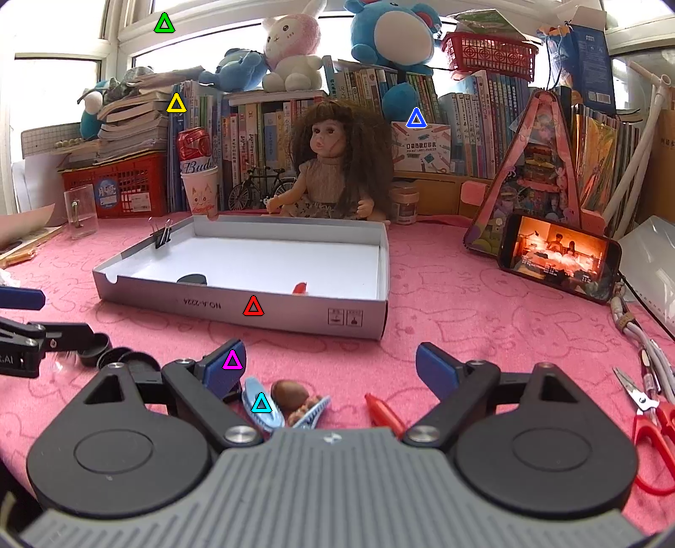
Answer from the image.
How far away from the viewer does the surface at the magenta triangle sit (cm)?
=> 11.3 cm
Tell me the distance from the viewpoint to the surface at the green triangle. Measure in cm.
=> 64.2 cm
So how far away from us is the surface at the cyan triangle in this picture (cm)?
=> 17.0 cm
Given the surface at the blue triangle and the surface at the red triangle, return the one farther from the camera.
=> the surface at the blue triangle
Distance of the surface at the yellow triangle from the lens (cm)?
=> 56.0 cm
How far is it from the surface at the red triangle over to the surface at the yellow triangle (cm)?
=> 57.6 cm
